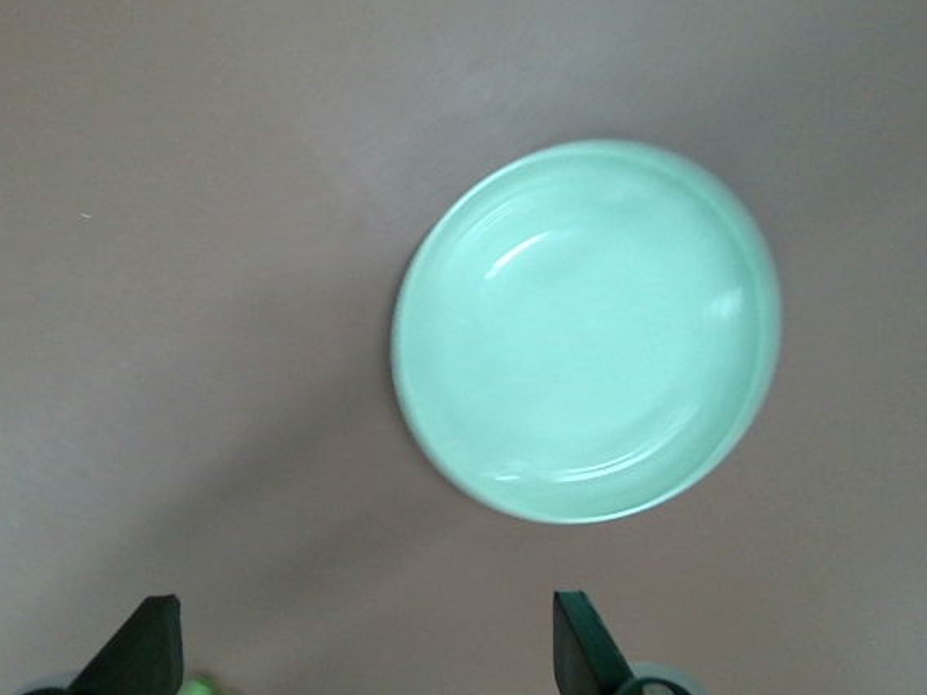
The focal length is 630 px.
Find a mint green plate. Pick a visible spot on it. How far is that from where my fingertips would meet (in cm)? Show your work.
Where the fingertips would meet: pixel (366, 604), depth ≈ 16.4 cm
Mint green plate: pixel (585, 343), depth ≈ 34.7 cm
Ahead = object depth − fingertip depth = 34.7 − 16.4 = 18.3 cm
Right of the fingertips ≈ 10.8 cm
Down from the fingertips ≈ -7.7 cm
Distance = √(ahead² + right² + down²) = √(18.3² + 10.8² + (-7.7)²) = 22.6 cm
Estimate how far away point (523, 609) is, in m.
0.38
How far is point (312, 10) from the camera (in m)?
0.31
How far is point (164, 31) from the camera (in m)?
0.31
